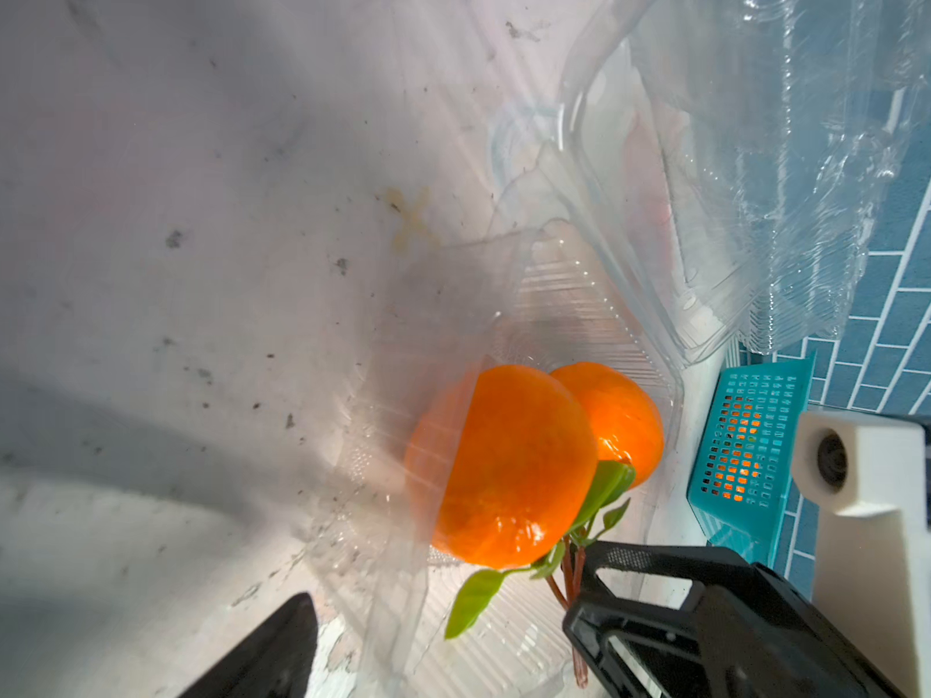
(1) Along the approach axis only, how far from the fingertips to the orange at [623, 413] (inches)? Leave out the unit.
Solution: 3.0
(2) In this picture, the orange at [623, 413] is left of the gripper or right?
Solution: right
